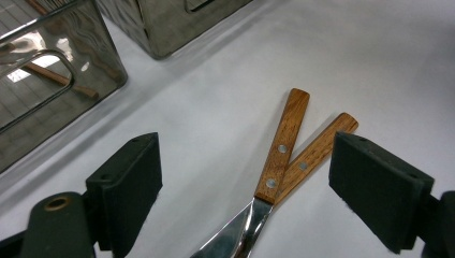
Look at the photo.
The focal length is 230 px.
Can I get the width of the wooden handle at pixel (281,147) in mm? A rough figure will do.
14mm

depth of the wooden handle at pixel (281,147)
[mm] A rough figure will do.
159mm

